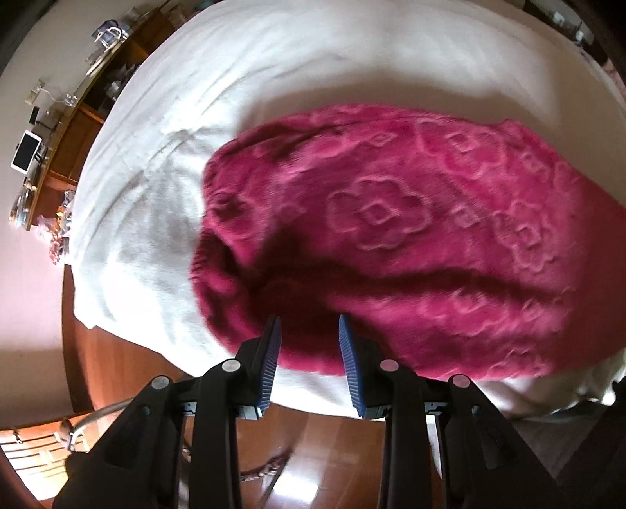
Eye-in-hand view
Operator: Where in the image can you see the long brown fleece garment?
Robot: long brown fleece garment not found
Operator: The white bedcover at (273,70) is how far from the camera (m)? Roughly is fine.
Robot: 0.26 metres
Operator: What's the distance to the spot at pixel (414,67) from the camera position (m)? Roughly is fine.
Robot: 0.22 metres
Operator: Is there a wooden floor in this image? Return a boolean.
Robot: true
